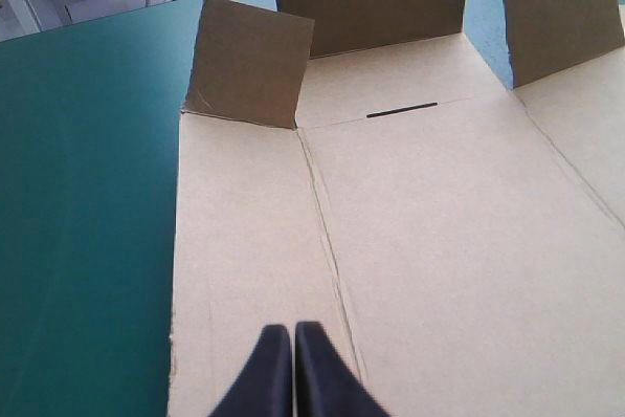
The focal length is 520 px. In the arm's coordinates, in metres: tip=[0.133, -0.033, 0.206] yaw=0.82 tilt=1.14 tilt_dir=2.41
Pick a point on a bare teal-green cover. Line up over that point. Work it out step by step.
Bare teal-green cover: at (61, 263)
Where the gripper would land: below the picture
Gap right in the picture: about -0.167 m
Gap up in the picture: about 0.179 m
Picture right, in the arm's axes = (cos(yaw), sin(yaw)) = (cos(0.82), sin(0.82)) = (0.682, 0.731)
Picture up, in the arm's axes = (-sin(yaw), cos(yaw)) = (-0.731, 0.682)
Move = gap right * picture right + gap up * picture up = -0.167 * (0.682, 0.731) + 0.179 * (-0.731, 0.682) = (-0.245, 0.000) m
New position = tip + move = (0.133, -0.033) + (-0.245, 0.000) = (-0.112, -0.033) m
Distance to move = sqrt((-0.245)^2 + 0.000^2) = 0.245 m
Lined up already (within 0.02 m)? 0.245 >= 0.02, so no
